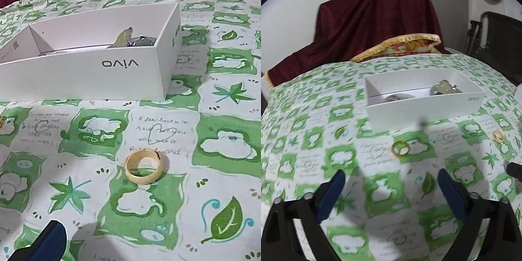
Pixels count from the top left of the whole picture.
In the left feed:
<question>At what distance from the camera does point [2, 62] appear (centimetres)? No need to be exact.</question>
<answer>Around 24 cm.</answer>
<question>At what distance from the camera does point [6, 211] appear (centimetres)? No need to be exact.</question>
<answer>Around 14 cm.</answer>
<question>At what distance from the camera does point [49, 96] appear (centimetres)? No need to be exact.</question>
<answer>Around 21 cm.</answer>
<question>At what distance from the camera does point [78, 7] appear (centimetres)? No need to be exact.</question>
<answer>Around 40 cm.</answer>
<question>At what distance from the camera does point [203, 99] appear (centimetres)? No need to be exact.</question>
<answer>Around 17 cm.</answer>
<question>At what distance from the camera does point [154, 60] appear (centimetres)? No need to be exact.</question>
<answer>Around 15 cm.</answer>
